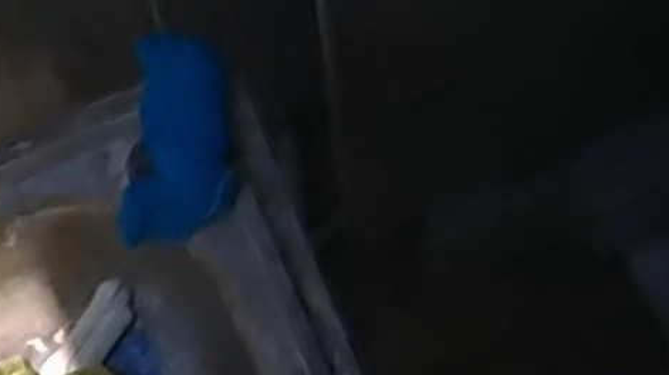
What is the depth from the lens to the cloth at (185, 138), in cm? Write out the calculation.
Edges: (195, 38), (173, 241)
Real size across the line of sight ≈ 13.0 cm
Apparent size = √((195 − 173)² + (241 − 38)²) = 204 px
Focal length ≈ 990 px
Depth = focal length × real size ÷ apparent size = 990 × 13.0 ÷ 204 = 63.1 cm
